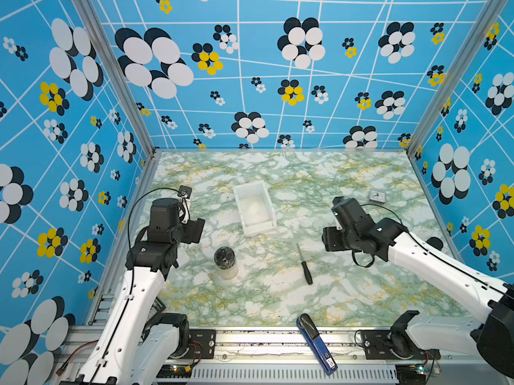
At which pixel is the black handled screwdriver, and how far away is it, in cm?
(303, 262), 89.4 cm
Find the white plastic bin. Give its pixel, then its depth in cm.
(256, 210), 102.8 cm
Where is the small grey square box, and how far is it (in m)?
(378, 196), 1.042 m
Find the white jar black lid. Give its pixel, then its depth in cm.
(225, 258), 79.8 cm
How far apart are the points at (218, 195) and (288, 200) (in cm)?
27.7
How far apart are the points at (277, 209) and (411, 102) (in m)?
0.669
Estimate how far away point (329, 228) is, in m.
0.742
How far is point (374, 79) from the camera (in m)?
1.002
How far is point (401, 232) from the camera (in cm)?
56.2
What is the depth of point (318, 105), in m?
1.092
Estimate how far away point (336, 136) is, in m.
1.220
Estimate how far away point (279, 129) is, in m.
1.187
